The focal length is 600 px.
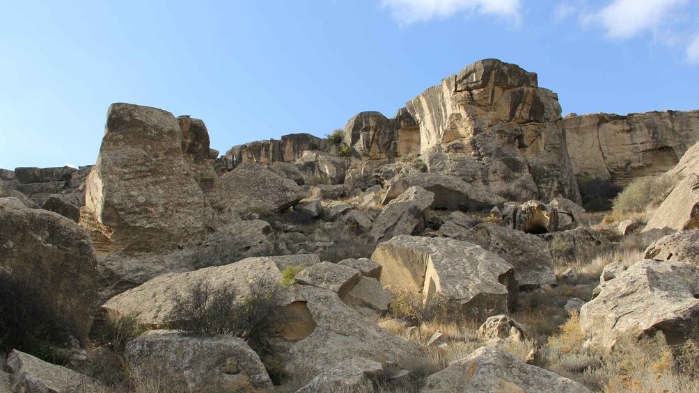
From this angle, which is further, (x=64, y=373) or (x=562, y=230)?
(x=562, y=230)

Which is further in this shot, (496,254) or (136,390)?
(496,254)

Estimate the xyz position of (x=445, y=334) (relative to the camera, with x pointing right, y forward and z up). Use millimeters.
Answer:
(991, 6195, -1434)

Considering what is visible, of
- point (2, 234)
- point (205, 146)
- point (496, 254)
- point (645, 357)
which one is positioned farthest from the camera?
point (205, 146)

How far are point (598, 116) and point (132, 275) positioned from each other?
29.3m

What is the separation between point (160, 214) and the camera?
34.5ft

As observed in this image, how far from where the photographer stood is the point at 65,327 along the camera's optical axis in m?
5.40

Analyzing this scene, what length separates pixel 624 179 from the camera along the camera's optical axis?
31.2 meters

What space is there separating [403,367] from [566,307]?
330cm

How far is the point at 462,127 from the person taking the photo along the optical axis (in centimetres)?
2362

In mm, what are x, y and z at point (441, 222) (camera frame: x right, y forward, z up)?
(2116, 13836, -611)

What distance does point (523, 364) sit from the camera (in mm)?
4238

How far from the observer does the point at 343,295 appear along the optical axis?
722 centimetres

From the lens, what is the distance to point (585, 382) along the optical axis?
15.1 feet

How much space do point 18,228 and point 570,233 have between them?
32.1ft

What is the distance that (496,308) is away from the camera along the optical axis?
711 centimetres

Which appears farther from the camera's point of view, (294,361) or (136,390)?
(294,361)

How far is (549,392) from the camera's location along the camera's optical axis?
3945 millimetres

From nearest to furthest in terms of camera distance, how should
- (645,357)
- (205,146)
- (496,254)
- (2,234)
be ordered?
(645,357) < (2,234) < (496,254) < (205,146)

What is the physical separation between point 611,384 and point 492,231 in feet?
20.7

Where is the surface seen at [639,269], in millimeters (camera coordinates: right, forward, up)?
(2908, 6004, -733)

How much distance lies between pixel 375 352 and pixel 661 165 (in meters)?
30.4

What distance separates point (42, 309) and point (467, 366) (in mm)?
3685
